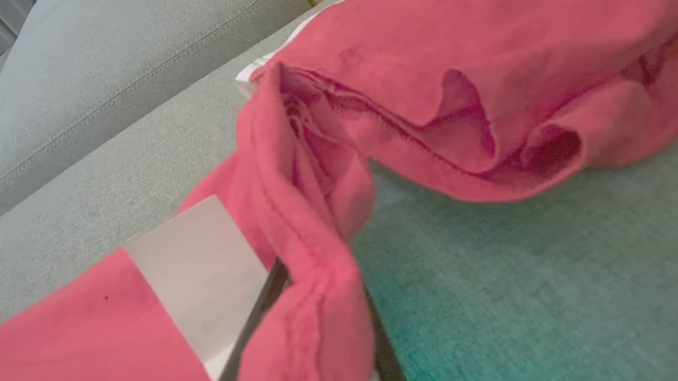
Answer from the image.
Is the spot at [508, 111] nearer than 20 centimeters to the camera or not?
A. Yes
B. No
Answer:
A
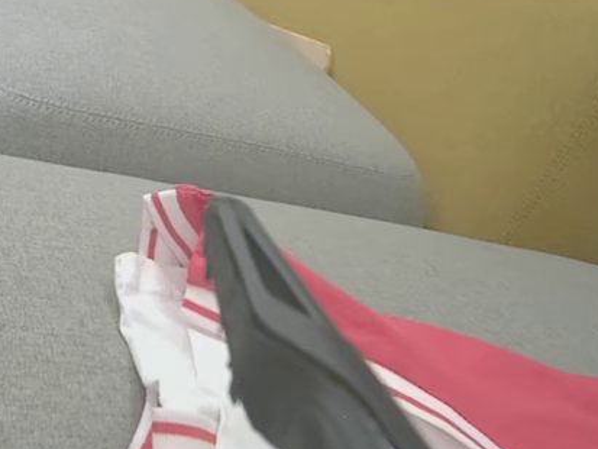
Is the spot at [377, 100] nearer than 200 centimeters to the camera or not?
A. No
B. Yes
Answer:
B
